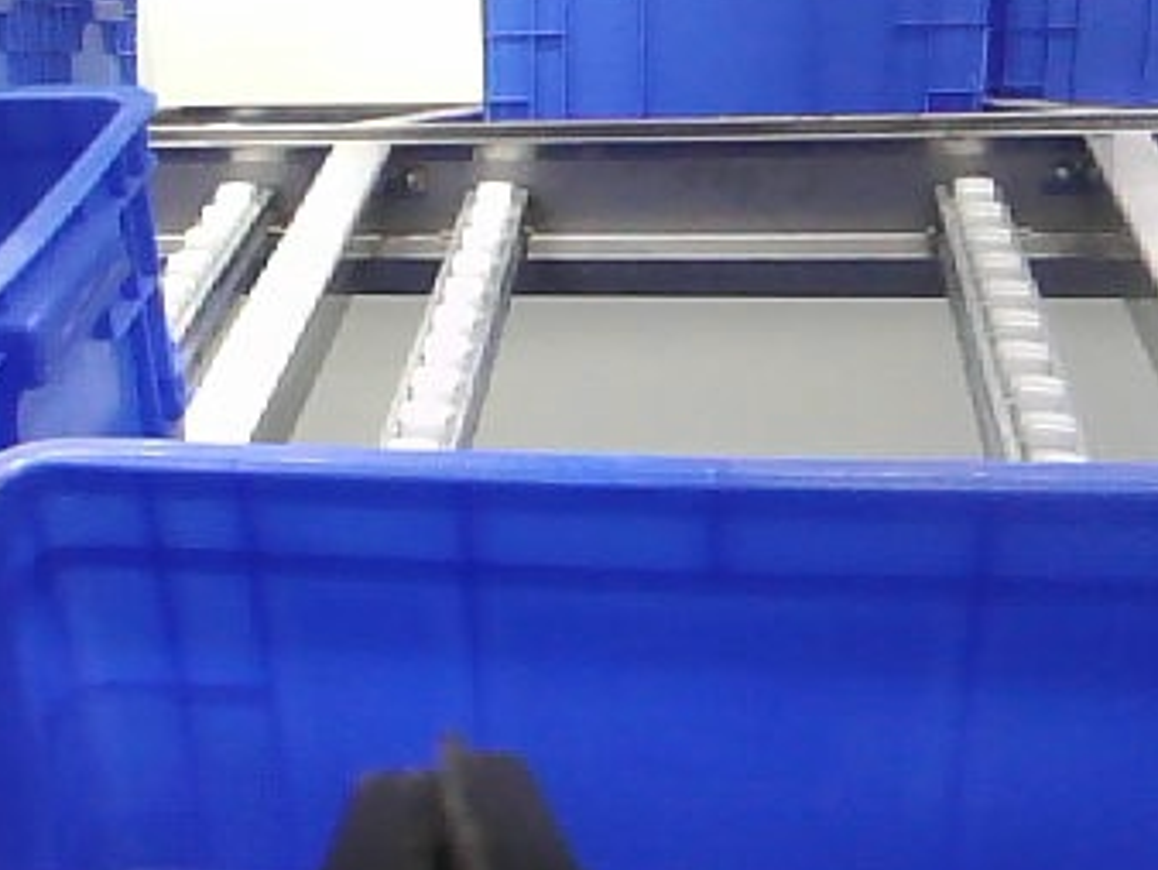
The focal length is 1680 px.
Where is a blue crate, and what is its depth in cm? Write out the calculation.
Location: (779, 22)
Opposite edges: (488, 34), (987, 14)
Apparent span = √((987 - 488)² + (34 - 14)²) = 499 px
True span ≈ 41.2 cm
Depth = focal length × true span / apparent span = 1680 × 41.2 / 499 = 138.7 cm
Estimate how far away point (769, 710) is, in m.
0.489
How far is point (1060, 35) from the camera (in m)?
1.712
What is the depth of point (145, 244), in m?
0.766
